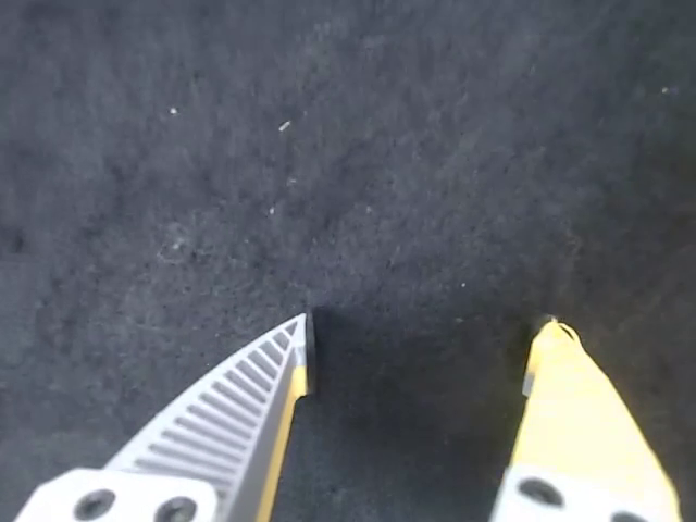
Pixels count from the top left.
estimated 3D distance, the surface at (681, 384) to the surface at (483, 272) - 0.060 meters
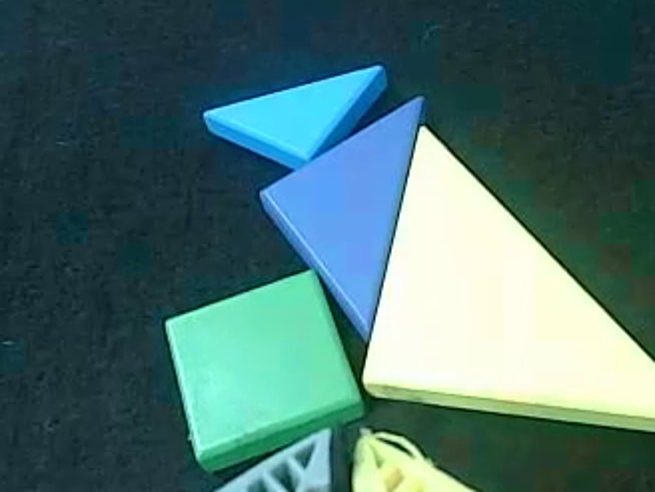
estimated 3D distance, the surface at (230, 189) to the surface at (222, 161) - 0.009 meters
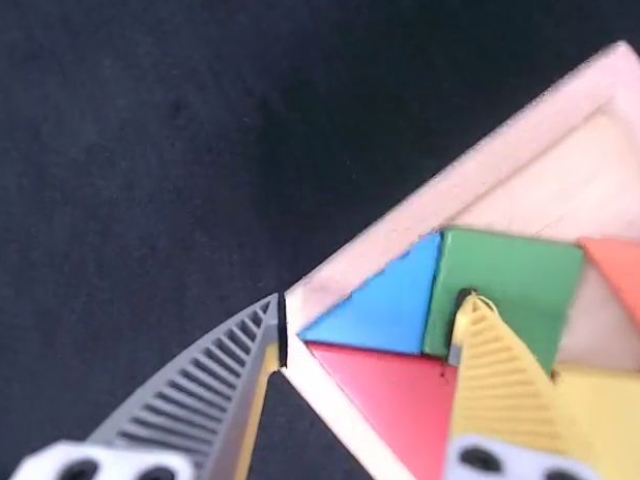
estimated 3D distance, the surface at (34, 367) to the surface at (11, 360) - 0.008 meters
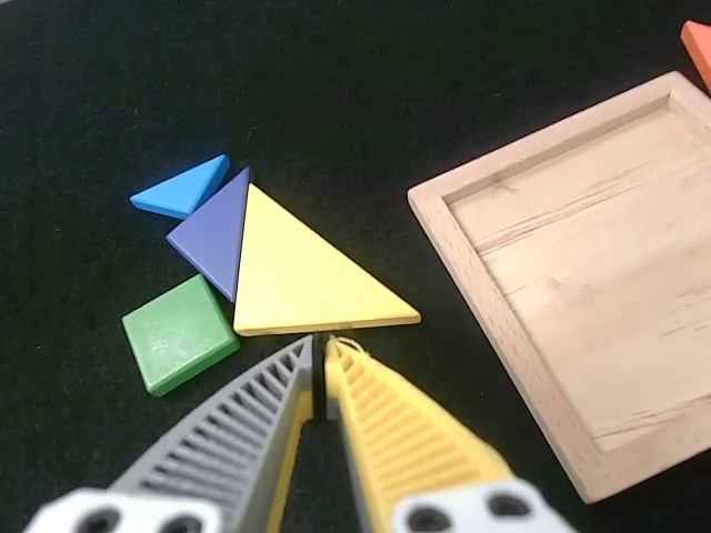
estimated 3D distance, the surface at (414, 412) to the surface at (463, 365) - 0.065 meters
